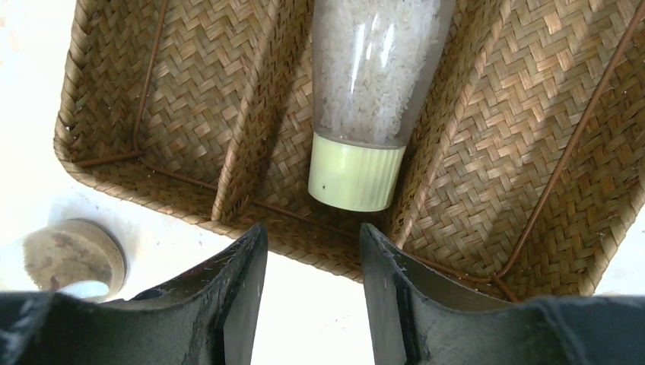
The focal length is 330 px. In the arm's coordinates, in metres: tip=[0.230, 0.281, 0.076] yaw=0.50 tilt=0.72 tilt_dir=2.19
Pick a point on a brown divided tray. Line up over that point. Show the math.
Brown divided tray: pixel (184, 121)
Going straight down, the gripper lands at: (325, 202)
Gap right in the image ≈ -0.089 m
Gap up in the image ≈ 0.051 m
Image right, in the arm's axes = (cos(yaw), sin(yaw)) = (cos(0.50), sin(0.50)) = (0.878, 0.479)
Image up, in the arm's axes = (-sin(yaw), cos(yaw)) = (-0.479, 0.878)
Move = gap right × image right + gap up × image up = -0.089 × (0.878, 0.479) + 0.051 × (-0.479, 0.878) = (-0.103, 0.002) m
Goal = tip + move = (0.230, 0.281) + (-0.103, 0.002) = (0.127, 0.283) m
Length of the move = √((-0.103)² + 0.002²) = 0.103 m
Lined up before moving (within 0.02 m)? 0.103 ≥ 0.02, so no
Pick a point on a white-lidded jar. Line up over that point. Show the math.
White-lidded jar: pixel (377, 37)
Going straight down, the gripper lands at: (325, 202)
Gap right in the image ≈ 0.026 m
Gap up in the image ≈ 0.084 m
Image right, in the arm's axes = (cos(yaw), sin(yaw)) = (cos(0.50), sin(0.50)) = (0.878, 0.479)
Image up, in the arm's axes = (-sin(yaw), cos(yaw)) = (-0.479, 0.878)
Move = gap right × image right + gap up × image up = 0.026 × (0.878, 0.479) + 0.084 × (-0.479, 0.878) = (-0.017, 0.086) m
Goal = tip + move = (0.230, 0.281) + (-0.017, 0.086) = (0.213, 0.367) m
Length of the move = √((-0.017)² + 0.086²) = 0.088 m
Lined up before moving (within 0.02 m)? 0.088 ≥ 0.02, so no
